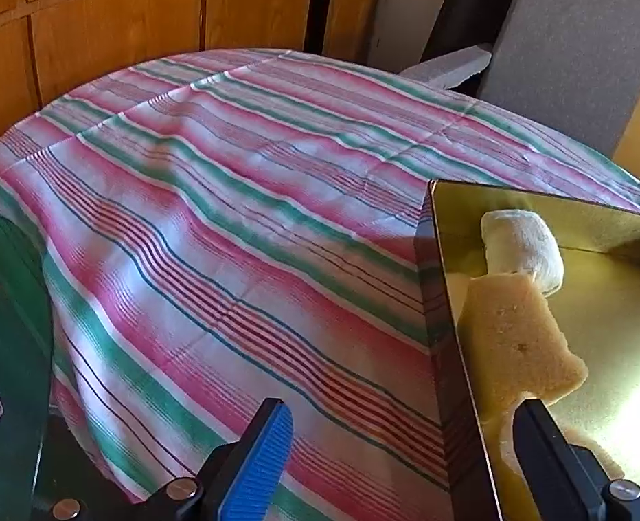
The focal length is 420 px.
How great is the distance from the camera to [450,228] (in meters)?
0.318

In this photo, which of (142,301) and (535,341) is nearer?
(535,341)

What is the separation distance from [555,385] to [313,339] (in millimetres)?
139

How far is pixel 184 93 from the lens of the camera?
518mm

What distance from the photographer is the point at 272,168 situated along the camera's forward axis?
0.389m

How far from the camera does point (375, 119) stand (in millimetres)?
481

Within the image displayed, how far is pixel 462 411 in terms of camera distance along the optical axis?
17.4 centimetres

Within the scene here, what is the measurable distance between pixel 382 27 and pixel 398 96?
974 mm

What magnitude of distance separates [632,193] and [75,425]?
24.05 inches

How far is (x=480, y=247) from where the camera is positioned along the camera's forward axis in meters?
0.317

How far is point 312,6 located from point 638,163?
0.948 meters

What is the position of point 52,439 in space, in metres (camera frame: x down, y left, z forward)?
(0.101, 0.168, 0.202)

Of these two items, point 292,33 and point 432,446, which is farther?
point 292,33

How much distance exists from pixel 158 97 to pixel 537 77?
842 mm

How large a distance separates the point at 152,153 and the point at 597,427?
1.465 ft

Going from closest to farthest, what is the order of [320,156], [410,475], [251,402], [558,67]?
1. [410,475]
2. [251,402]
3. [320,156]
4. [558,67]

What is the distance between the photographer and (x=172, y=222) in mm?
320

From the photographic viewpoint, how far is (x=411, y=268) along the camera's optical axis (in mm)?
302

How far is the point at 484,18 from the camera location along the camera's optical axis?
3.068ft

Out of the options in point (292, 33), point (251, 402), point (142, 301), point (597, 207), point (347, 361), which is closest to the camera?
point (251, 402)

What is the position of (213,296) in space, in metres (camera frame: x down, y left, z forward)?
(0.023, 0.070, 0.271)

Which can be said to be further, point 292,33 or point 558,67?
point 292,33

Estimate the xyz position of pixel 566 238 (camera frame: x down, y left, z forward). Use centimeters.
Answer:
(-2.2, -21.1, 32.1)
